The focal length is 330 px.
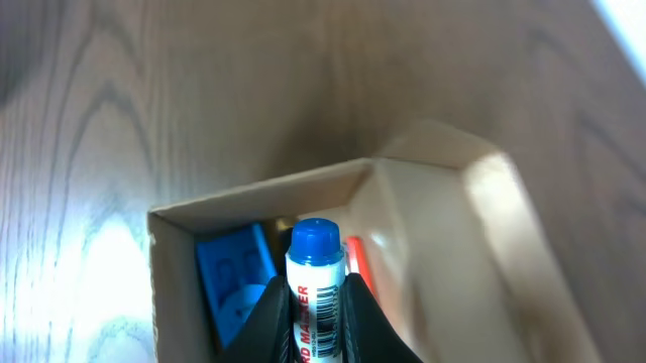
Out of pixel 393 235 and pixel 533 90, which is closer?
pixel 393 235

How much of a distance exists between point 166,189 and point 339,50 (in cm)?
22.0

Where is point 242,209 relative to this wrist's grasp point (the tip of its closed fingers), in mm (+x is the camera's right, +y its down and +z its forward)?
(-52, -15, 127)

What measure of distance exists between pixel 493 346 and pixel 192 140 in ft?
0.953

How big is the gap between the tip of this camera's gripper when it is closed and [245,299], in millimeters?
162

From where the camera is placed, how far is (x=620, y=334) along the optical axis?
0.912ft

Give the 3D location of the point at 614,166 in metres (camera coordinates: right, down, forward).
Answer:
(0.297, -0.013, 0.327)

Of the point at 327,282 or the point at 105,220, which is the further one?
the point at 105,220

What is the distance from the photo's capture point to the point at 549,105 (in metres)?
0.344

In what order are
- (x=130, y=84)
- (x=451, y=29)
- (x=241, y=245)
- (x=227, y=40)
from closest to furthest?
(x=241, y=245) < (x=130, y=84) < (x=227, y=40) < (x=451, y=29)

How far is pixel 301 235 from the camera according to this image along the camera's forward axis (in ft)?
0.275

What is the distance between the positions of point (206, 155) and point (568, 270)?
1.127 feet

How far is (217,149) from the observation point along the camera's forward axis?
0.991 feet

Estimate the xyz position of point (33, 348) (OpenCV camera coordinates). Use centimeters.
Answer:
(-21.4, 12.6, 24.4)

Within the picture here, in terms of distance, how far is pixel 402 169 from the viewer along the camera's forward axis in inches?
8.53

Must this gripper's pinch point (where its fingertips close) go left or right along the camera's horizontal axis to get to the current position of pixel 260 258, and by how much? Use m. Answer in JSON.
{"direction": "left", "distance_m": 0.046}

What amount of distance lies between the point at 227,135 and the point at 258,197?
0.408ft

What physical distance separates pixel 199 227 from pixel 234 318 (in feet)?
0.231

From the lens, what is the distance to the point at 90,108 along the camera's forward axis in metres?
0.305

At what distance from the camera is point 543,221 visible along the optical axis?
30.4 centimetres

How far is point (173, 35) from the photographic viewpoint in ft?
1.103

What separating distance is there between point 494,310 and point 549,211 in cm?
13.2

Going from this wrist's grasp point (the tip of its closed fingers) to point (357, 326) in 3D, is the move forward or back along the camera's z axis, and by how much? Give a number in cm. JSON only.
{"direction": "back", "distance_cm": 2.9}

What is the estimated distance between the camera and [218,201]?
7.66 inches

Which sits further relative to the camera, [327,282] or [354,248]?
[354,248]

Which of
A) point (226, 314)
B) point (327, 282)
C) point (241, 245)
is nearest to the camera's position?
point (327, 282)

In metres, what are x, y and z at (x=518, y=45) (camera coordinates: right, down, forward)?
(0.223, -0.151, 0.365)
